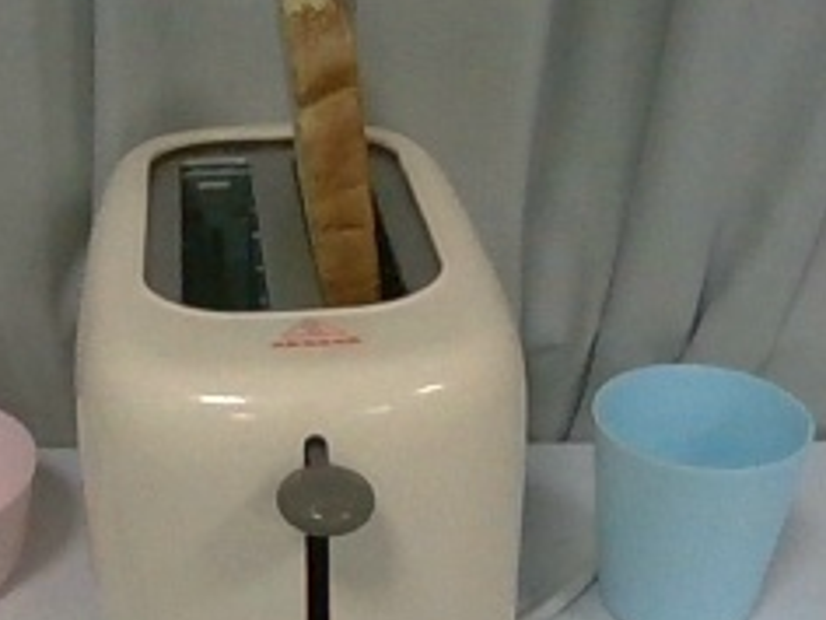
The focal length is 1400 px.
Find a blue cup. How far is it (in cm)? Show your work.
Location: (740, 429)
Endpoints: (596, 504), (789, 504)
Apparent size = 789 − 596 = 193 px
Actual size ≈ 6.2 cm
Depth = focal length × actual size / apparent size = 1400 × 6.2 / 193 = 45.0 cm
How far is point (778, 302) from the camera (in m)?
0.552
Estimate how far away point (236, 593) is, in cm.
37.2
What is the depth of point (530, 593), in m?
0.522
